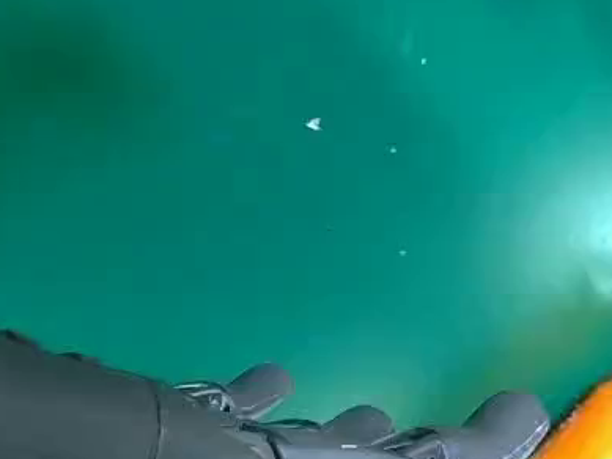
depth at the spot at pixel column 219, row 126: 0.22 m
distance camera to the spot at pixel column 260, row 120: 0.23 m
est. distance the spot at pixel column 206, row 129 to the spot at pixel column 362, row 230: 0.08 m
